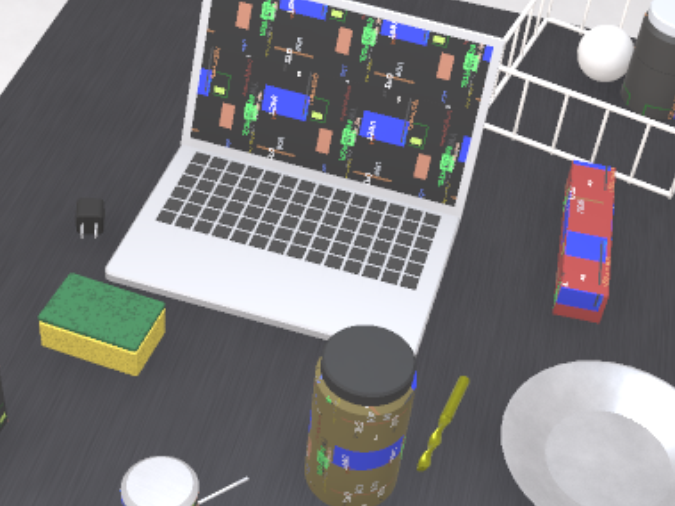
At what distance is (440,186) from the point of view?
1249 millimetres

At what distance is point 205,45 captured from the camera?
125.9 cm

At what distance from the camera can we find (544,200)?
4.279 ft

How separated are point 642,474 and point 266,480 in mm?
325

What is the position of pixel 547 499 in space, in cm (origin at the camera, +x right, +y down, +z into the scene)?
(17.5, 20.5, 100.8)

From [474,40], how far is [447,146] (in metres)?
0.109

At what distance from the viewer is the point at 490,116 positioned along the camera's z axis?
4.593 ft

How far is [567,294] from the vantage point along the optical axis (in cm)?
116.2

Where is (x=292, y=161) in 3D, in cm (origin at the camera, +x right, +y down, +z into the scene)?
(-4.5, -9.4, 127.6)

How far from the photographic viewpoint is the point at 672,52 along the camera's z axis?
135.3 cm

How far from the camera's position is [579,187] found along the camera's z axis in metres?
1.264

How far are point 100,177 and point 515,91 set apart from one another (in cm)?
49.3

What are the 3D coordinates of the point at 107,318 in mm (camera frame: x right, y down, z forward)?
(-199, 57, 1080)

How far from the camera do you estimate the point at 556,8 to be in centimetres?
287.0

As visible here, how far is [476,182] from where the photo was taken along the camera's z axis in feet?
4.314
